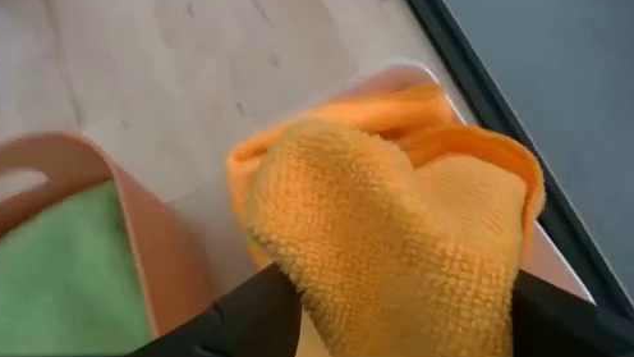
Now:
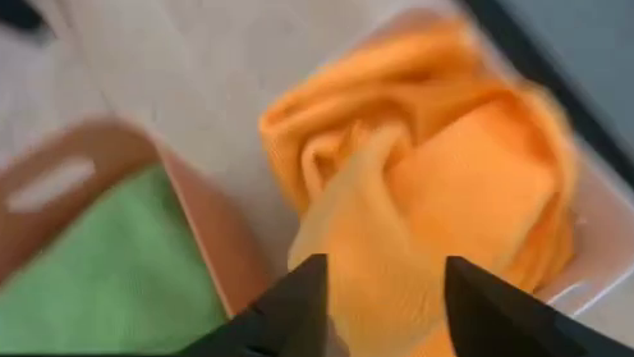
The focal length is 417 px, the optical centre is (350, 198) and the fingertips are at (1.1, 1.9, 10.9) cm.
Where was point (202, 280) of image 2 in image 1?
[138, 307]
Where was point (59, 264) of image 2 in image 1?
out of view
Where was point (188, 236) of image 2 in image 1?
[130, 259]
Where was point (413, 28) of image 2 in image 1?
[394, 92]
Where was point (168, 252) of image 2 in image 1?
[106, 273]
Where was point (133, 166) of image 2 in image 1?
[86, 184]
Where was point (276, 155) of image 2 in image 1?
[238, 194]
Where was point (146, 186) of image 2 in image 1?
[97, 206]
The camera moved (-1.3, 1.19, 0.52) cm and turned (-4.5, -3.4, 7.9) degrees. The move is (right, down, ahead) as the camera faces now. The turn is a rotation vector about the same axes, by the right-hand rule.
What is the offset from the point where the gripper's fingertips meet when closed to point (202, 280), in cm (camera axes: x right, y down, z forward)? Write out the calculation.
Match in image 1: (138, 307)
Lens distortion: small, but there's too little parallax to triangulate reliably
Estimated depth ≈ 26.5 cm
Right of the camera = (x − centre x) × depth / focal length = (202 − 350) × 26.5 / 417 = -9.4 cm
Down from the camera = (y − centre y) × depth / focal length = (280 − 198) × 26.5 / 417 = 5.2 cm
From the fingertips = (right, down, depth) − fingertips = (-9.4, 5.2, 26.5) − (1.1, 1.9, 10.9) = (-10.5, 3.3, 15.6) cm
Between the fingers? no
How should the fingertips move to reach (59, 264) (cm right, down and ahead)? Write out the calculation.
Match in image 1: out of view, so can't triangulate
Estimated depth ≈ 26.7 cm
Right of the camera ≈ -18.9 cm
Down from the camera ≈ 4.2 cm
From the fingertips = (right, down, depth) − fingertips = (-18.9, 4.2, 26.7) − (1.1, 1.9, 10.9) = (-20.0, 2.3, 15.8) cm
Between the fingers? no
